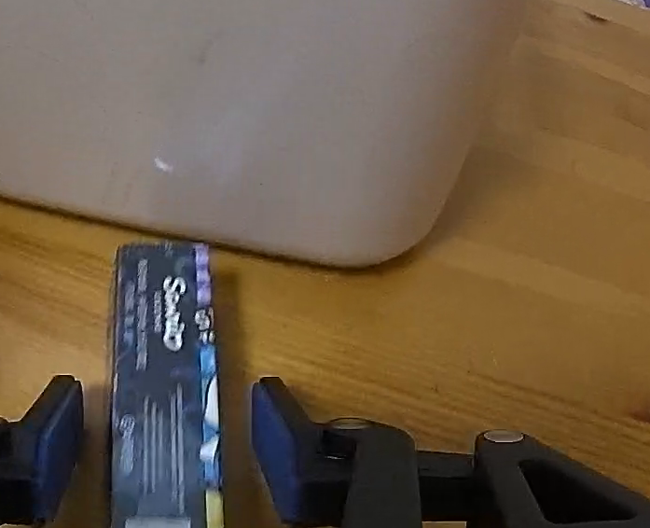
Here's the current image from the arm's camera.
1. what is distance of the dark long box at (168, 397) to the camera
About 132 millimetres.
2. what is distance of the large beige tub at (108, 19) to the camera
About 132 millimetres.
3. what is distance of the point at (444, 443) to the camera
About 179 millimetres.
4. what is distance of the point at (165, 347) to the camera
About 140 millimetres.
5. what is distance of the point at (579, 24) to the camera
About 339 millimetres.
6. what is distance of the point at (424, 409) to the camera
About 184 millimetres.
